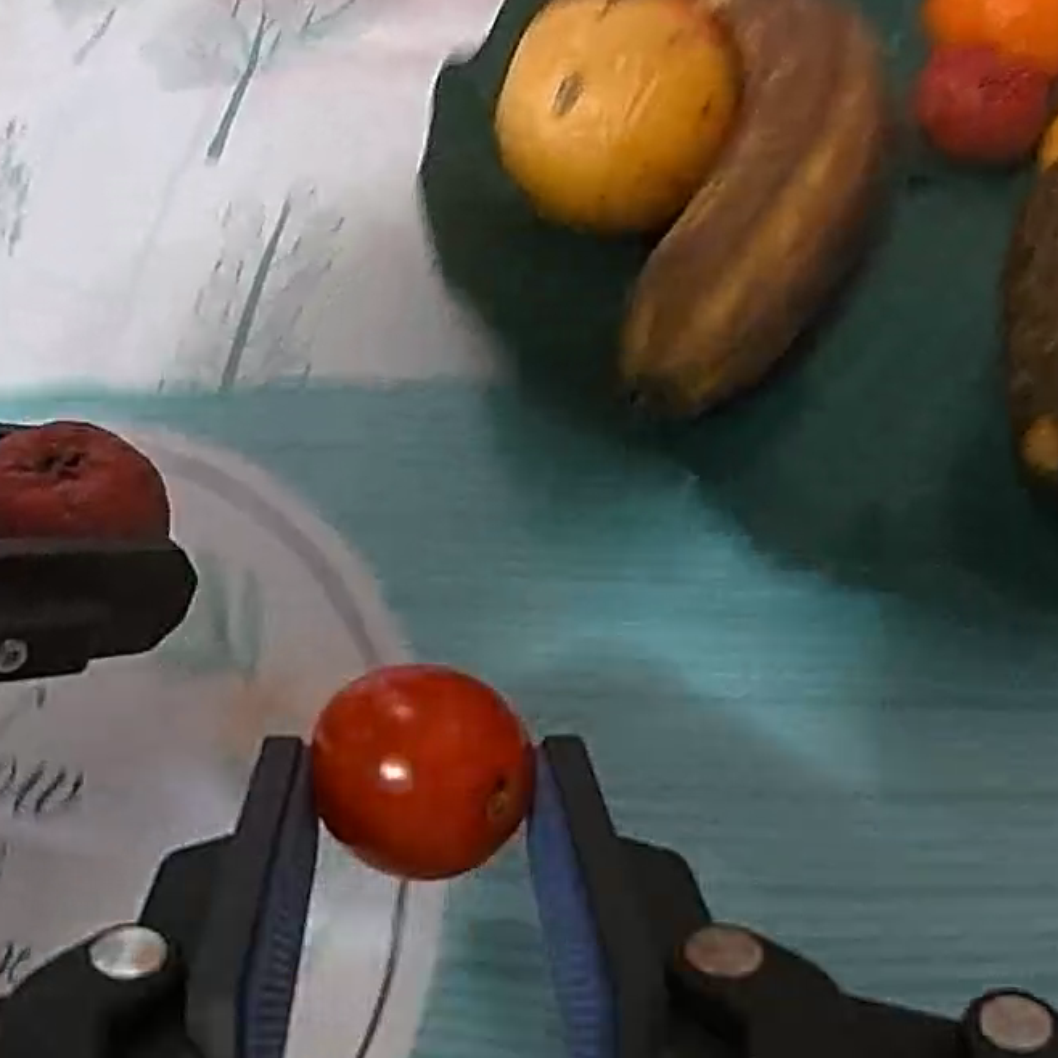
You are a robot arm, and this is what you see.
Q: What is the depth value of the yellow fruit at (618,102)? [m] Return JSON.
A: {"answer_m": 0.185}
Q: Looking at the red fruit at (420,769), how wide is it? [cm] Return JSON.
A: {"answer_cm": 2.6}
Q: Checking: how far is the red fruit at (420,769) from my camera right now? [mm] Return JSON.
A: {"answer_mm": 109}
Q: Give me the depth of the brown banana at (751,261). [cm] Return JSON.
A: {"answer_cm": 16.8}
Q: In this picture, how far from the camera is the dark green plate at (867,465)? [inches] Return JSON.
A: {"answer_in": 6.8}
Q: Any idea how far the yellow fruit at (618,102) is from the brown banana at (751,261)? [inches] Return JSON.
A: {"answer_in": 1.8}
